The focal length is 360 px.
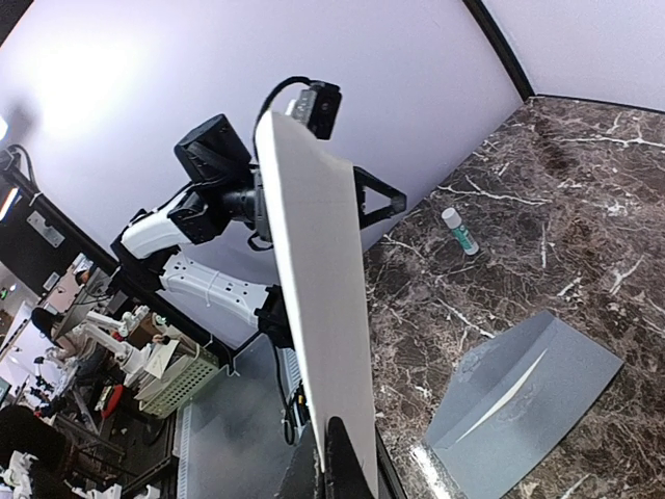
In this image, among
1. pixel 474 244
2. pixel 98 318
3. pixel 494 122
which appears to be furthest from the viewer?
pixel 98 318

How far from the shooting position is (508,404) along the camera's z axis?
0.340 m

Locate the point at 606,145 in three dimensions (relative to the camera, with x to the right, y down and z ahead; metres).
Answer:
(0.484, -0.179, 0.456)

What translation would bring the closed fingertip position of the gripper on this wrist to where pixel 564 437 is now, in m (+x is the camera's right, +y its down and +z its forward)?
(0.246, 0.139, 0.177)

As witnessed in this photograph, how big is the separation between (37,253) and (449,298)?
3.042 feet

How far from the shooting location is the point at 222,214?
40.0 centimetres

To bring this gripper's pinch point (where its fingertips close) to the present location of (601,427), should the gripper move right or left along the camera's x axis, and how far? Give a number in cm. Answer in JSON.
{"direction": "right", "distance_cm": 27.5}

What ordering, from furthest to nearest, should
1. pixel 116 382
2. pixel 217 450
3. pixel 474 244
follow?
pixel 116 382, pixel 217 450, pixel 474 244

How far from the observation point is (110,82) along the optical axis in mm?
567

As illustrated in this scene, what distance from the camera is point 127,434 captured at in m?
2.844

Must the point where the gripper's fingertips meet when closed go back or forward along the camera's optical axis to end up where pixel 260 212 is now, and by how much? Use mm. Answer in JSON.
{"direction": "forward", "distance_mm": 207}

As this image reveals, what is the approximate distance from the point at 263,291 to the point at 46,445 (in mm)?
2359

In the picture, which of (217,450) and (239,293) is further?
(217,450)

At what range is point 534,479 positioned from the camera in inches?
10.33

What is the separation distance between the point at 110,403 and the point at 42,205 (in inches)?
95.70

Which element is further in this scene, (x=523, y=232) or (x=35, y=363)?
(x=35, y=363)

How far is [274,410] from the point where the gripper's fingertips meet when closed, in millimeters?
583

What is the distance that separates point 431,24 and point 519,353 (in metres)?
0.688

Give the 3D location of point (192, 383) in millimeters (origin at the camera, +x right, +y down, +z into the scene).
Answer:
(-338, 346, 843)

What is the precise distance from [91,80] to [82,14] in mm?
149

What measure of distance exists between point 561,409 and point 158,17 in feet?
2.883

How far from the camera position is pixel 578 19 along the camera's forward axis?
44.0 cm

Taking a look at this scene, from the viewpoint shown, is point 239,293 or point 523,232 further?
point 239,293

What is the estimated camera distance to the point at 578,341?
0.324 metres

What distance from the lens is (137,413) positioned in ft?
8.925

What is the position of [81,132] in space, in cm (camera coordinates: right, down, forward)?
(-49.5, -24.1, 58.9)

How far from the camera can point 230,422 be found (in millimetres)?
673
